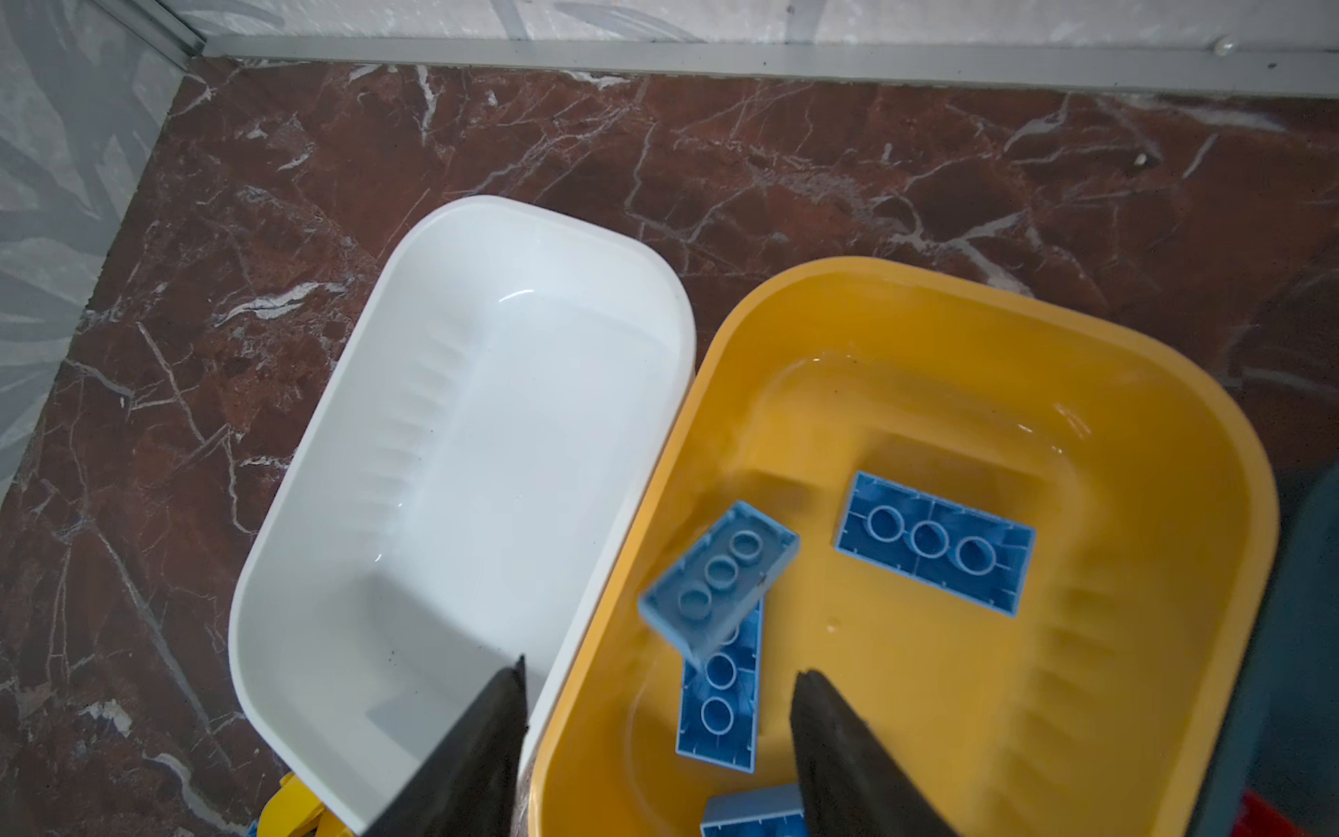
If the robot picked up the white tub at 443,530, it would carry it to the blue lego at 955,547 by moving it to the right in the frame.
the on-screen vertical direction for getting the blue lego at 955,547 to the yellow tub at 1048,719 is down
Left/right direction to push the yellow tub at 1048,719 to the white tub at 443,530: left.
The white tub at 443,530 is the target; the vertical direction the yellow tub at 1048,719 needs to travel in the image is up.
